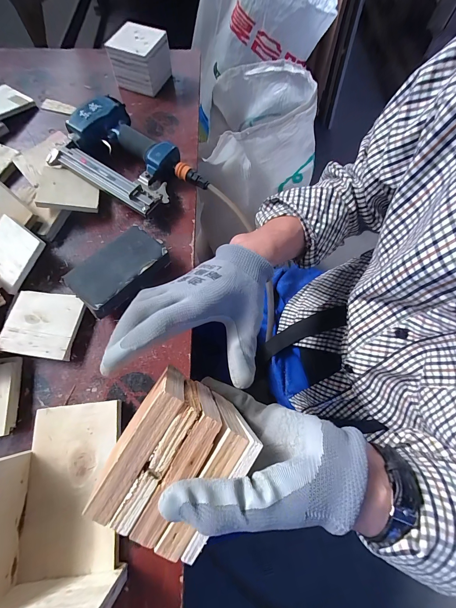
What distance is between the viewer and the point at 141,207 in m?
0.43

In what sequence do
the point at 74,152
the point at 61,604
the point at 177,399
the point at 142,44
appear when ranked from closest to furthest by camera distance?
the point at 177,399, the point at 61,604, the point at 74,152, the point at 142,44

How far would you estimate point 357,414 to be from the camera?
1.199ft

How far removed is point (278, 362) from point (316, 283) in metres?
0.15

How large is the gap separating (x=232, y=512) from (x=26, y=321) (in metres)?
0.36

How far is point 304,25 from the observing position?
736 mm

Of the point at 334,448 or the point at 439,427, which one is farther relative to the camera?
the point at 439,427

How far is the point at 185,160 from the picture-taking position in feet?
1.71

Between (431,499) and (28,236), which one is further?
(28,236)

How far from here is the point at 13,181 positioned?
482mm

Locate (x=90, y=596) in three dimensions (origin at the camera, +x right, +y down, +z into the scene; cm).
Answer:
(-13.0, 27.7, 25.4)

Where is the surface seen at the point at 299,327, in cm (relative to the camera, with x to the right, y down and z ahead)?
(11.6, 3.8, 43.5)

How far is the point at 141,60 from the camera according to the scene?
0.51 metres

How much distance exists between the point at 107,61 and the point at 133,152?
0.29m

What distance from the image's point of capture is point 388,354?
0.30 meters

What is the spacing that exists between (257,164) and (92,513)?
0.52 meters

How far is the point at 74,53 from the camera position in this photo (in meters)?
0.59

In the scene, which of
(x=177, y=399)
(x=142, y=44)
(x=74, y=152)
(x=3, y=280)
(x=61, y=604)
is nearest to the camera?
(x=177, y=399)

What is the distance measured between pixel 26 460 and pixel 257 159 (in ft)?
1.82

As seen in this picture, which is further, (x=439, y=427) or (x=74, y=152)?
(x=74, y=152)

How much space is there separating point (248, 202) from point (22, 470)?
570mm

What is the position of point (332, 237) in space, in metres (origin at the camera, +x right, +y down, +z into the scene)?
(0.131, -0.084, 0.338)

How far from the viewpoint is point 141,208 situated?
1.426 ft
